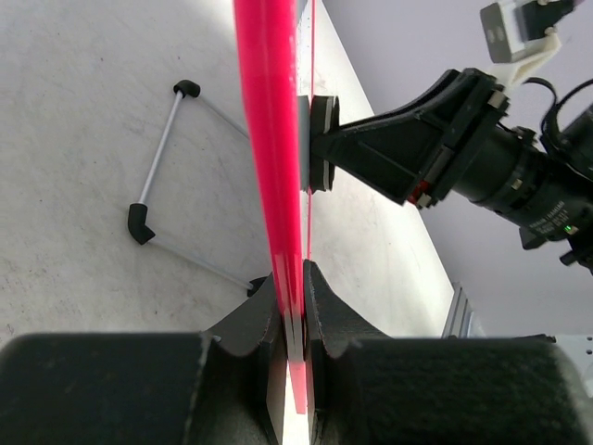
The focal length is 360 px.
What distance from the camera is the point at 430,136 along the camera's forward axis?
25.4cm

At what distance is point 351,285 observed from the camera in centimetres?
42.0

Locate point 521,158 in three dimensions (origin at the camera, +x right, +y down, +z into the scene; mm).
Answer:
(156, -49, 252)

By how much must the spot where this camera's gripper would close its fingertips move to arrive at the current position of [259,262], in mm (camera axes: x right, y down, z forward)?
(-31, 12, 157)

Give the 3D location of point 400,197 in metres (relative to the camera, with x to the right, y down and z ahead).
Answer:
(0.075, -0.023, 0.267)

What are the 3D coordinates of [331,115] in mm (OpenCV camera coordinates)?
(24, -84, 270)

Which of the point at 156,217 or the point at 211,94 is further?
the point at 211,94

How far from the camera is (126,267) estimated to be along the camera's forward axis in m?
0.212

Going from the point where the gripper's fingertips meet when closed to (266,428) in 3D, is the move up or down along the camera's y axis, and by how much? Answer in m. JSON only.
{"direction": "down", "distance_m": 0.022}

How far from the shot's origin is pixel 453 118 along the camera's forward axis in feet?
0.790

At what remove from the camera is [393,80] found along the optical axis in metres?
0.764

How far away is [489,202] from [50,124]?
11.58 inches

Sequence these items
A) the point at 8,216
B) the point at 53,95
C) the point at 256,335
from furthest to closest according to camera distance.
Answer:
1. the point at 53,95
2. the point at 8,216
3. the point at 256,335

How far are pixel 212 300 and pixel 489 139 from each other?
0.727 feet

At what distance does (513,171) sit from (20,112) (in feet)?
1.010

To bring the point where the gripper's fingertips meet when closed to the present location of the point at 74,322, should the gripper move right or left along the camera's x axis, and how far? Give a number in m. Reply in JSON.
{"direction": "left", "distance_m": 0.111}

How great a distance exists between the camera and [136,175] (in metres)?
0.239

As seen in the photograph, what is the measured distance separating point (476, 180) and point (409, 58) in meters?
0.582

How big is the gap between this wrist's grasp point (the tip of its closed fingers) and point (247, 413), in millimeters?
94

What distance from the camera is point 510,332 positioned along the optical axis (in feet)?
2.555

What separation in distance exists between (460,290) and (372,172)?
0.618m

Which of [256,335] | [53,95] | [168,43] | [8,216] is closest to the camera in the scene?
[256,335]

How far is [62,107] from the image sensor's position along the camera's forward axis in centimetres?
21.5

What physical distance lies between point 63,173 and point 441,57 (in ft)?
2.375

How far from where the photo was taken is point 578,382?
0.101 ft

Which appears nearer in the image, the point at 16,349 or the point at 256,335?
the point at 16,349

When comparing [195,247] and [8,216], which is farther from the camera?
[195,247]
